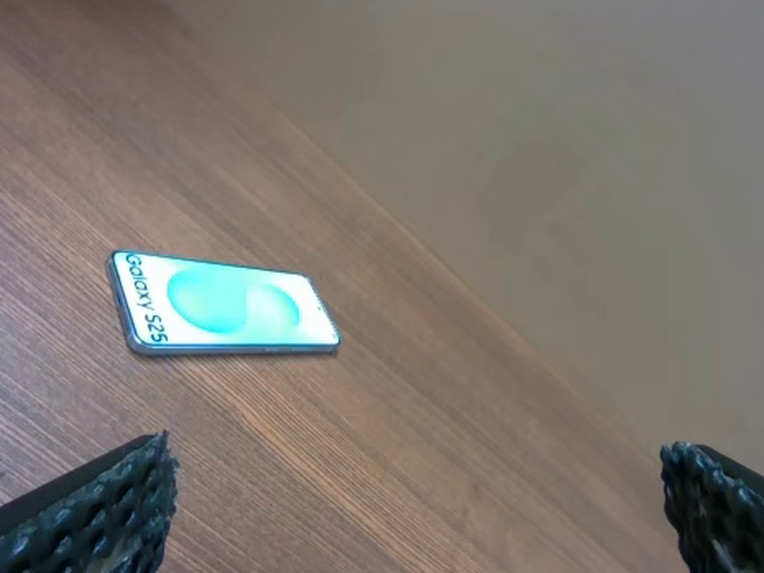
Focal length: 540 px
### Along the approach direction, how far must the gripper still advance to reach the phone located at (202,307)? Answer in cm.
20.4 cm ahead.

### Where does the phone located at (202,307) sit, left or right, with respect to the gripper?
The answer is left.

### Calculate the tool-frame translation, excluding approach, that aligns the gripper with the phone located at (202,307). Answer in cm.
Move the gripper 13.5 cm to the left and 8.1 cm down.

